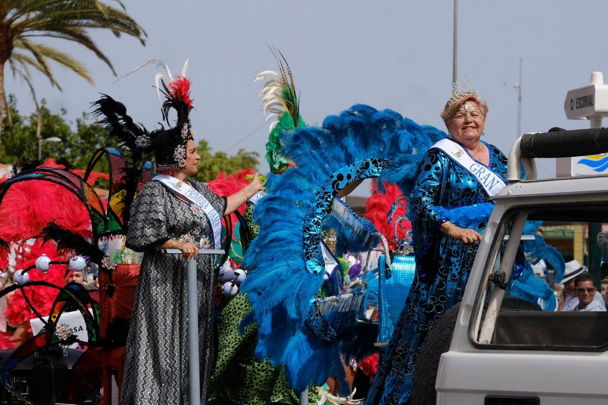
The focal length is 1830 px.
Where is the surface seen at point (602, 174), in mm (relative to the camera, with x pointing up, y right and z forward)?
(98, 1038, 6364)

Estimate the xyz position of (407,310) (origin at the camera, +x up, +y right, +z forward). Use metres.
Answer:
(-0.59, 0.57, 10.00)

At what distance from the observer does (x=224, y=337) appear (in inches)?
509

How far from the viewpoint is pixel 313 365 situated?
11.0 metres

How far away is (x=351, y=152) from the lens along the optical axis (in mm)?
11309

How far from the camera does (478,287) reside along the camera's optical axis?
666 cm

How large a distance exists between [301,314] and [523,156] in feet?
13.0

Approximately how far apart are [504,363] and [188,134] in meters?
5.48

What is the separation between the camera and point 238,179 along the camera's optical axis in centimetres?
1685

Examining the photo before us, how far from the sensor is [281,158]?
1259cm

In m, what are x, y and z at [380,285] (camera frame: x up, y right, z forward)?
(-0.49, 0.45, 10.79)

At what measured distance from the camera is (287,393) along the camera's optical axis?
41.0 feet

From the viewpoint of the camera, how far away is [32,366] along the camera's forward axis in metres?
13.3

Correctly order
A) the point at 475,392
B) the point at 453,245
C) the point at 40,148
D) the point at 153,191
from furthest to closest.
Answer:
the point at 40,148 > the point at 153,191 > the point at 453,245 > the point at 475,392

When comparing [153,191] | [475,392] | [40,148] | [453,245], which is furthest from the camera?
[40,148]

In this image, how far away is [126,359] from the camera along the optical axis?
1158cm

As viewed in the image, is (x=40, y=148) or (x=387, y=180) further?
(x=40, y=148)

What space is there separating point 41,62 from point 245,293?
2344 centimetres

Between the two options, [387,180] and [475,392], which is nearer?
[475,392]

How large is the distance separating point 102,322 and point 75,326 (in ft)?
7.16

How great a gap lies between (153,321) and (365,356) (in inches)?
53.1

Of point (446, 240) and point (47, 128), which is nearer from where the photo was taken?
point (446, 240)

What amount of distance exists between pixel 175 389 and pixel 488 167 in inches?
104
